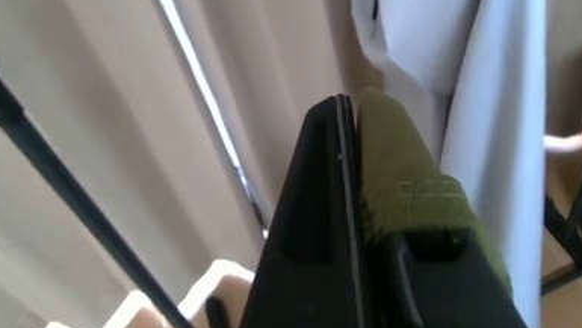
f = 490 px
Q: What's the camera's distance to the spot at pixel (551, 322)?
1) 1809 mm
2) 951 mm
A: 2) 951 mm
Q: What depth does the camera see the spot at pixel (221, 257) at?
1) 5027 mm
2) 1102 mm
3) 2354 mm
A: 2) 1102 mm
Q: depth of the spot at pixel (334, 21)
1) 507 mm
2) 743 mm
A: 2) 743 mm
Q: Estimate the camera's range to the spot at pixel (569, 313).
1) 491 mm
2) 952 mm
A: 2) 952 mm
Q: Is the spot at pixel (210, 309) more remote from the camera than the spot at pixel (77, 20)?
1) Yes
2) No
A: 1) Yes
Q: Depth reading at the spot at pixel (570, 263)?
1) 1008 mm
2) 1417 mm
A: 1) 1008 mm
